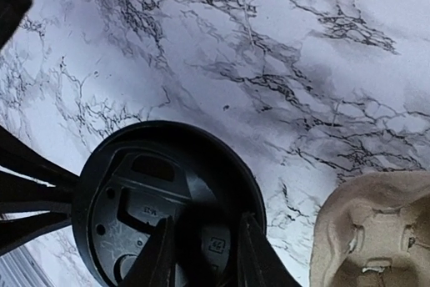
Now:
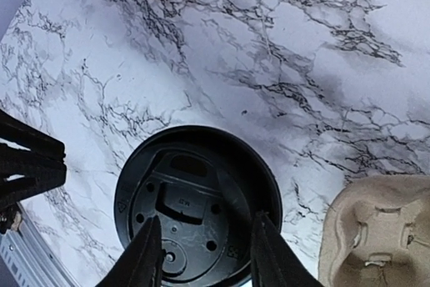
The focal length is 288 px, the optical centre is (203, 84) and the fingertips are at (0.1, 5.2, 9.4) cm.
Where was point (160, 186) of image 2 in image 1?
[121, 192]
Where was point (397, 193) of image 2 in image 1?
[396, 191]
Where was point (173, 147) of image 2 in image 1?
[135, 146]
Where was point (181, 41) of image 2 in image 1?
[159, 34]
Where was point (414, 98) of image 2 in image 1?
[411, 88]
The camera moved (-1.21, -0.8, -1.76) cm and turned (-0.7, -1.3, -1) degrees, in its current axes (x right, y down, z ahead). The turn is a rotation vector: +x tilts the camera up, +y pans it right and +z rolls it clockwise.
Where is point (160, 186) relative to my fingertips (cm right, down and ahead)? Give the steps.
Same point in image 1: (121, 192)
Lens distortion: too large to triangulate
Estimated depth ≈ 12.9 cm
Right of the camera ≈ -2.0 cm
Down from the camera ≈ 4.8 cm
Offset = (right, down, depth) - fingertips = (-2.0, 4.8, 12.9) - (0.1, 5.2, 9.4) = (-2.1, -0.4, 3.5) cm
Between the fingers? no
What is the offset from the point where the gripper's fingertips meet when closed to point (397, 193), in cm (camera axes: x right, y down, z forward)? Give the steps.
Same point in image 1: (396, 191)
Lens distortion: too large to triangulate
Estimated depth ≈ 14.8 cm
Right of the camera ≈ 12.5 cm
Down from the camera ≈ 7.0 cm
Offset = (right, down, depth) - fingertips = (12.5, 7.0, 14.8) - (0.1, 5.2, 9.4) = (12.4, 1.8, 5.4) cm
Between the fingers? no
